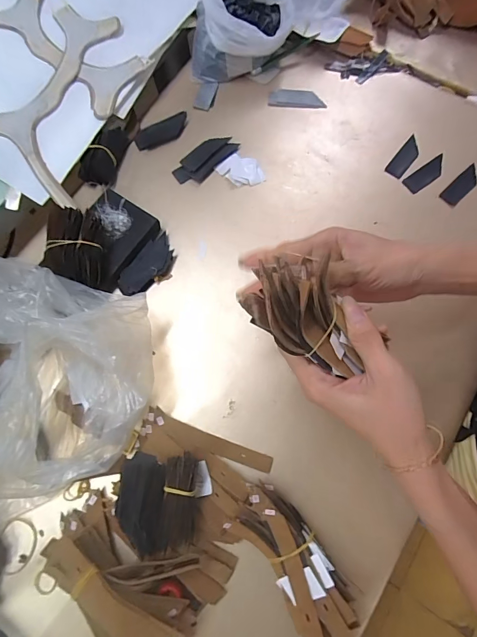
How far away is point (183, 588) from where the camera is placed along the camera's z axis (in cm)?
32.5

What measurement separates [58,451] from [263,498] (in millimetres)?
214

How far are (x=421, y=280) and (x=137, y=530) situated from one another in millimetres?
320

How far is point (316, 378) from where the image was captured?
252mm

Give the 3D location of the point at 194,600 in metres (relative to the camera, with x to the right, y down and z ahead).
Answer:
(-0.040, 0.259, 0.327)

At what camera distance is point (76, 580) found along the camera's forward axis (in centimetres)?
29.3

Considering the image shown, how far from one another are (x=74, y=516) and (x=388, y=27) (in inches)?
28.05

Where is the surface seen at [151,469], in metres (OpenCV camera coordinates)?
(-0.082, 0.141, 0.334)

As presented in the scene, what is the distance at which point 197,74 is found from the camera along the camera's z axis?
1.622 ft

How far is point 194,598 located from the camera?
1.074 ft

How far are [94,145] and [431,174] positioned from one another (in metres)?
0.417

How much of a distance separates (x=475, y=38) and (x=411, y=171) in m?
0.232

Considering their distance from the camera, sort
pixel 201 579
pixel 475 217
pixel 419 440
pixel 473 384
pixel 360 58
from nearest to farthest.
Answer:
1. pixel 419 440
2. pixel 201 579
3. pixel 473 384
4. pixel 475 217
5. pixel 360 58

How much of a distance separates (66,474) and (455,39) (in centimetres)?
71.8

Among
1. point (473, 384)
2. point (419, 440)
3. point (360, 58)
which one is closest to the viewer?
point (419, 440)

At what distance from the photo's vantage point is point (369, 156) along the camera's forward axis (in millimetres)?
453

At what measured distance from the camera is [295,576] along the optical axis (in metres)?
0.305

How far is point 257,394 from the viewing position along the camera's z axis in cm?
37.6

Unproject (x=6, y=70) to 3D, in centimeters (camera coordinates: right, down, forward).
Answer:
(-28.9, -30.9, 44.5)

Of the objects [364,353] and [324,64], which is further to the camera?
[324,64]

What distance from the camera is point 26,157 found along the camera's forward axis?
0.434 m

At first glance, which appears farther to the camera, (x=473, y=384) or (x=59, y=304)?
(x=473, y=384)

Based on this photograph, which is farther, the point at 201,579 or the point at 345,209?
the point at 345,209
